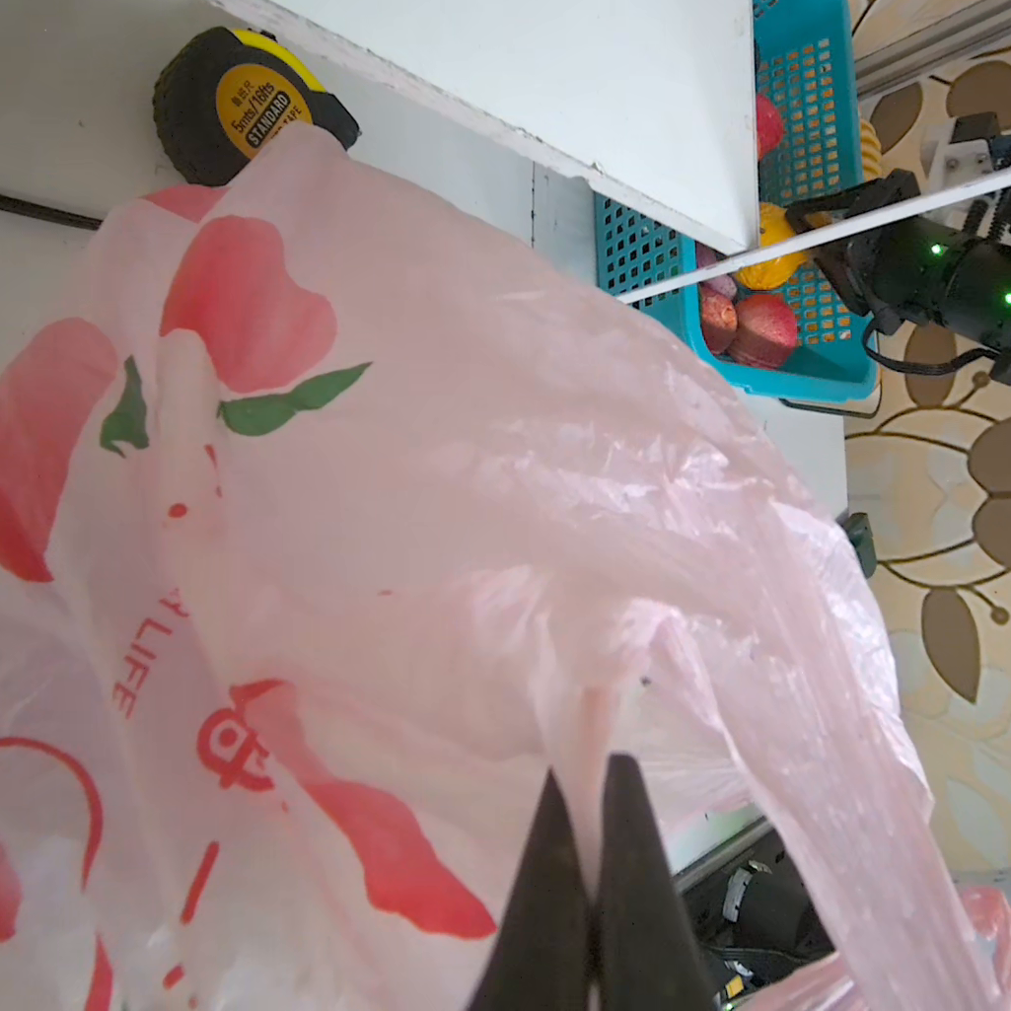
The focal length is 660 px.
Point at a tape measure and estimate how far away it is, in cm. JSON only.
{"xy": [239, 88], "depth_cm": 27.5}
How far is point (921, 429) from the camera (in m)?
0.755
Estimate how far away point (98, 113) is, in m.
0.270
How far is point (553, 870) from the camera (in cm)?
7.1
